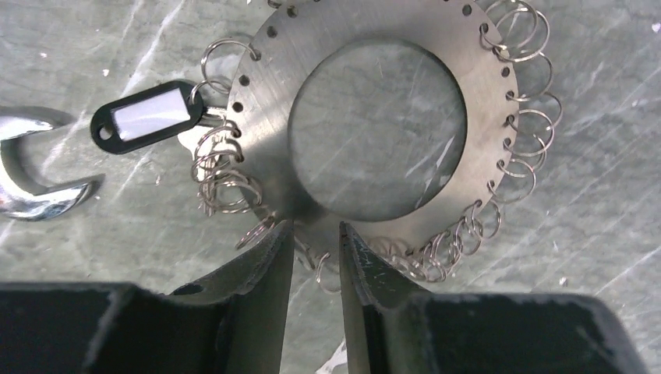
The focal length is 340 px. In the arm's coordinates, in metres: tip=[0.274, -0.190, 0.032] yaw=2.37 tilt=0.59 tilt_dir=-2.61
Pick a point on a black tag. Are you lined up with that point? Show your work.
Black tag: pixel (143, 118)
Spot straight below the gripper: (310, 209)
Error right in the image: about -0.071 m
Error up in the image: about 0.046 m
Image right, in the arm's axes = (cos(yaw), sin(yaw)) = (cos(2.37), sin(2.37)) = (-0.717, 0.697)
Image up, in the arm's axes = (-sin(yaw), cos(yaw)) = (-0.697, -0.717)
Move = error right * image right + error up * image up = -0.071 * (-0.717, 0.697) + 0.046 * (-0.697, -0.717) = (0.019, -0.082) m
New position = tip + move = (0.274, -0.190) + (0.019, -0.082) = (0.293, -0.272) m
Distance to move = sqrt(0.019^2 + (-0.082)^2) = 0.084 m
Lined up (within 0.02 m)? 0.084 >= 0.02, so no
